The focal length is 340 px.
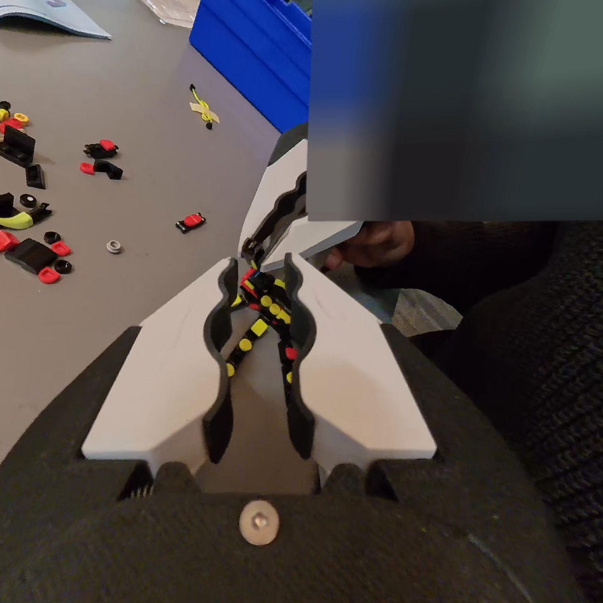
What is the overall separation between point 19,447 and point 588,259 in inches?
9.77

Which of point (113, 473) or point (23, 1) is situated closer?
point (113, 473)

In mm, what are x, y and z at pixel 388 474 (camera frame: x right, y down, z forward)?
(15, 31, 64)

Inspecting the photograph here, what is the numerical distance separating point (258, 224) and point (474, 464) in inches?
5.23

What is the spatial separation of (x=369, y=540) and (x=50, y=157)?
0.857 feet

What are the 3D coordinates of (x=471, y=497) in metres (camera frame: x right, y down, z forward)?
(0.028, 0.033, 0.062)

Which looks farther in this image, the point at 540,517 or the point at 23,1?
the point at 23,1

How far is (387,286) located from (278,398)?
0.194 m

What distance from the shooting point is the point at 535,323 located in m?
0.204

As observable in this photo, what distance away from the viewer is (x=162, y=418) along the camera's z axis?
0.067 meters

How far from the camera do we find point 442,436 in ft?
0.233

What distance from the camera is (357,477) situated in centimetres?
6.2

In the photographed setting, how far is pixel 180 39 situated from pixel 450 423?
563 mm

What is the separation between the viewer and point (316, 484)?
20.2cm

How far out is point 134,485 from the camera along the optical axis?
5.7 cm

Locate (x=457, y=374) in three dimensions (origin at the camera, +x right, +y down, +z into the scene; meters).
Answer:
(0.102, 0.048, 0.241)

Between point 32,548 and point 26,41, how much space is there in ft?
1.184

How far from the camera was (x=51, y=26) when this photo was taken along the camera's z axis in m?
0.270

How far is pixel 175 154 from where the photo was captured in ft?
0.941

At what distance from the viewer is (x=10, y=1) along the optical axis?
0.234 m
